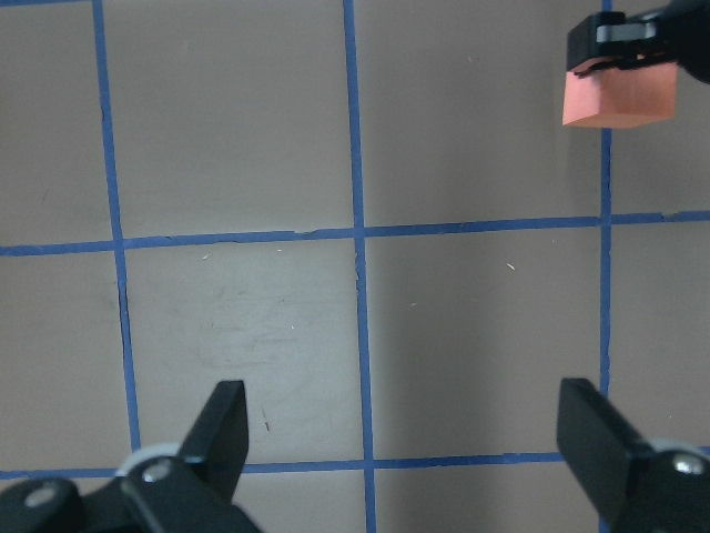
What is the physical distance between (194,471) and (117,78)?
49.9 cm

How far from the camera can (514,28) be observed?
49.1 centimetres

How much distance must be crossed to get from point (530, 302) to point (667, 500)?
0.433 meters

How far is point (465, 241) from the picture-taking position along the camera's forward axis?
0.505 metres

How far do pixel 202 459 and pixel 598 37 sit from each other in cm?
34.0

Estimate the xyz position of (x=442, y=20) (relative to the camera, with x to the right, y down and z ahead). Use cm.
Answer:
(8.0, -23.7, 49.2)

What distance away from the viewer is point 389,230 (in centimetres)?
50.5

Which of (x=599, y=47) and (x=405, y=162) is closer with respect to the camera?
(x=599, y=47)

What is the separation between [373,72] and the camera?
49.6 cm

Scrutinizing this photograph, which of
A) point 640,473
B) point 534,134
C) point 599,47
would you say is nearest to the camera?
point 640,473

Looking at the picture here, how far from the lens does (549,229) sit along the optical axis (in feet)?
1.651

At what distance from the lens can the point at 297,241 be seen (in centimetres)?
50.8

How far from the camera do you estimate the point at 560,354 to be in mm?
509

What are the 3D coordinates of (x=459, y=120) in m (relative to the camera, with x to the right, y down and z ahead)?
(0.099, -0.143, 0.498)

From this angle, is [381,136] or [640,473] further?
[381,136]

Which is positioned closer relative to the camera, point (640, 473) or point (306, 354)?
point (640, 473)

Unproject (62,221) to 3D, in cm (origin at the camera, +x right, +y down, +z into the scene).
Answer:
(-29.3, -4.7, 50.9)

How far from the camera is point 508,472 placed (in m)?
0.514

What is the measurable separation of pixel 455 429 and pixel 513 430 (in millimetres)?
57

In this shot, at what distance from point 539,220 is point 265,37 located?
31.9 centimetres

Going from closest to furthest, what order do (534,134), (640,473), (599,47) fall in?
(640,473) < (599,47) < (534,134)

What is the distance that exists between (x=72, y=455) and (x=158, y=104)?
1.195 feet

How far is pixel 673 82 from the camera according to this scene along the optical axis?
0.338 meters
